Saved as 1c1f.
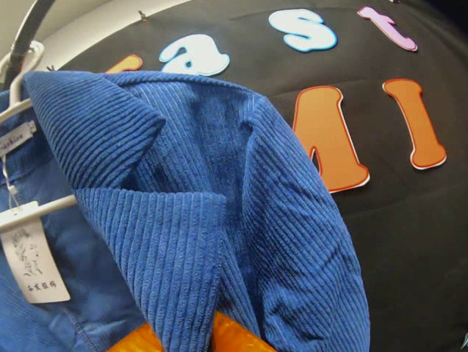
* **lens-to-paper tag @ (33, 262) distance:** 14 cm.
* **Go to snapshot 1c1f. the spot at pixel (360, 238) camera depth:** 61 cm.
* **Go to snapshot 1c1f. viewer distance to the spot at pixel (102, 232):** 9 cm.
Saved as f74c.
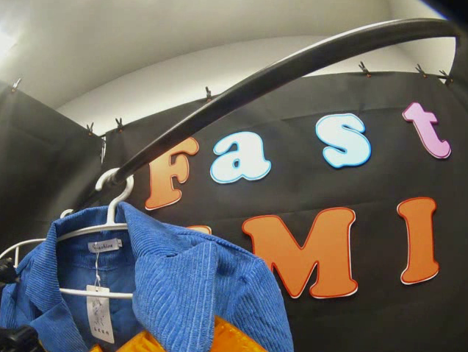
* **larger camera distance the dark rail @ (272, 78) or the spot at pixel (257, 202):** The spot at pixel (257, 202).
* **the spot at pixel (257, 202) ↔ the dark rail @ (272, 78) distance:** 70 cm.
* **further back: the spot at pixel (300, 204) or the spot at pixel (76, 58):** The spot at pixel (76, 58).
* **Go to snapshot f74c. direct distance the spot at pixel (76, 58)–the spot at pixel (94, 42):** 30 cm.
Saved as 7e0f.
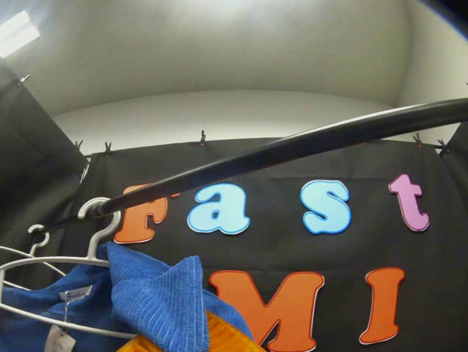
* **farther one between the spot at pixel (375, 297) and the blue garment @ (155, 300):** The spot at pixel (375, 297).
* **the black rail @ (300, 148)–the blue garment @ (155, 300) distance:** 15 cm.
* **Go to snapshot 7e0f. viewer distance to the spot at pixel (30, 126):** 86 cm.
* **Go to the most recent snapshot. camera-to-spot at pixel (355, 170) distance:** 98 cm.
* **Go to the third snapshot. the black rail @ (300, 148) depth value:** 17 cm.
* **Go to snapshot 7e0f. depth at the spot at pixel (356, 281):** 66 cm.
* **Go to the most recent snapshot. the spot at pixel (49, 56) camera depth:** 154 cm.
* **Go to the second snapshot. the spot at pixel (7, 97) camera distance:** 75 cm.
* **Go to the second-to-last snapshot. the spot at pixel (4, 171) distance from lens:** 70 cm.
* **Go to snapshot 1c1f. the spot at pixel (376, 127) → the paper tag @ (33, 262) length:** 79 cm.
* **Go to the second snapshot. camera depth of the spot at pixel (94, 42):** 160 cm.
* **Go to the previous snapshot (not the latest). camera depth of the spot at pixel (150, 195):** 102 cm.
